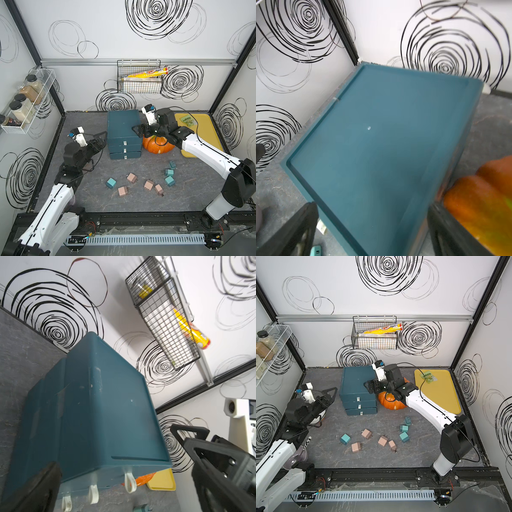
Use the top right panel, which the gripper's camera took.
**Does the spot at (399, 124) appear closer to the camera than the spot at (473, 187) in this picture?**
Yes.

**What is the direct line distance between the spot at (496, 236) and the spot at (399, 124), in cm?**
15.6

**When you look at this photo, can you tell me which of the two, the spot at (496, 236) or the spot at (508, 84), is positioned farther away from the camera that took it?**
spot at (508, 84)

